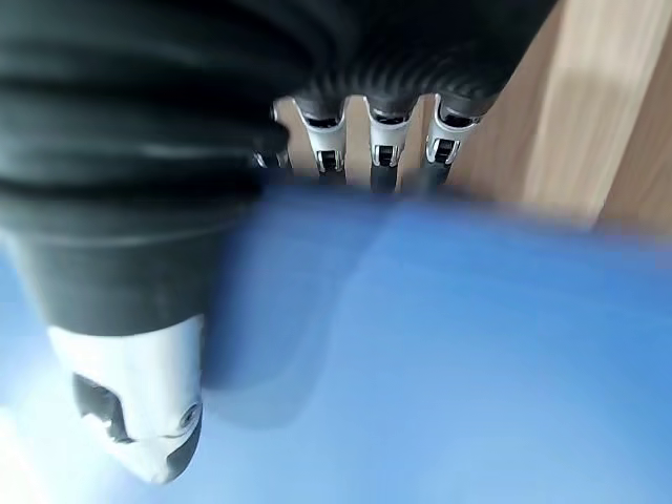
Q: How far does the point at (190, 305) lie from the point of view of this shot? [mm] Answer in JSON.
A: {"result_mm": 66}
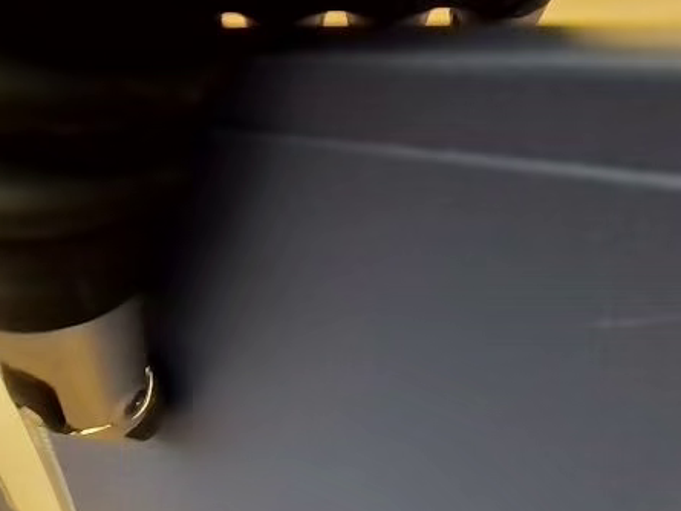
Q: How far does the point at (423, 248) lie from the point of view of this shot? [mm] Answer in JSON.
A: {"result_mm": 80}
